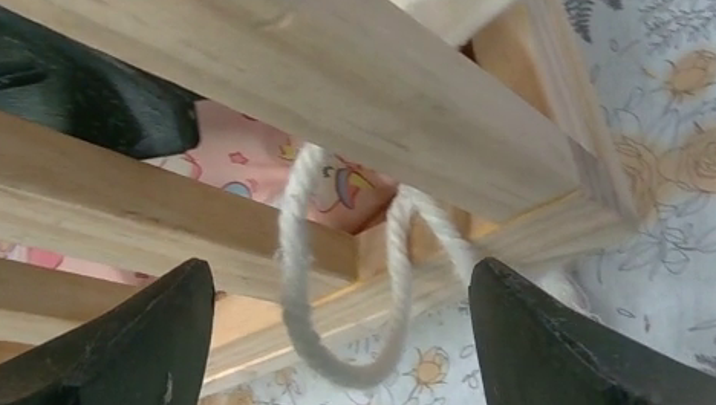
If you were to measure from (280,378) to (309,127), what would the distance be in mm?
288

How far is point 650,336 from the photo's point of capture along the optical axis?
0.254 metres

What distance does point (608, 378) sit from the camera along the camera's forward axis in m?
0.080

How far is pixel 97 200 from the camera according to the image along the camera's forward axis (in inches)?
5.47

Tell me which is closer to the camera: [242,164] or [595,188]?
[595,188]

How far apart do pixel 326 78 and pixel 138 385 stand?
0.057 meters

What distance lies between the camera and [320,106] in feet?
0.391

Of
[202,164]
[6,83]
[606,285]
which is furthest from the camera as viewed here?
[606,285]

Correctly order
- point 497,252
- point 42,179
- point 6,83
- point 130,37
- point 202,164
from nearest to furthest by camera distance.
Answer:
point 130,37 < point 42,179 < point 6,83 < point 497,252 < point 202,164

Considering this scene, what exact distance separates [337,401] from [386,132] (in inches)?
9.89

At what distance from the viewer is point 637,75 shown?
28.8 centimetres

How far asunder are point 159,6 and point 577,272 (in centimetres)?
23.1

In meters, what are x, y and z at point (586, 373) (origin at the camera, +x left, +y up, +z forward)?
(-0.028, -0.021, 0.082)

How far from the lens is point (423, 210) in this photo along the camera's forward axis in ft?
0.601

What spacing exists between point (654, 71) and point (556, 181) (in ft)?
0.506

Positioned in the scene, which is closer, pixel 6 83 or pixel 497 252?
pixel 6 83

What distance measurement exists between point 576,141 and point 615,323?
12.0cm

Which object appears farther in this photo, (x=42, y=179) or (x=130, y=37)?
(x=42, y=179)

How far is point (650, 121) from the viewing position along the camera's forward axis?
0.911 ft

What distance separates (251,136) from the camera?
8.43 inches

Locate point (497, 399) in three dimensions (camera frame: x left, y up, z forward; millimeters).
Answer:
(-26, -36, 123)

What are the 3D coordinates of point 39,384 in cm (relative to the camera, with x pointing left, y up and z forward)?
(3.8, -2.2, 7.8)

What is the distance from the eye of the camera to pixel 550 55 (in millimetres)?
186
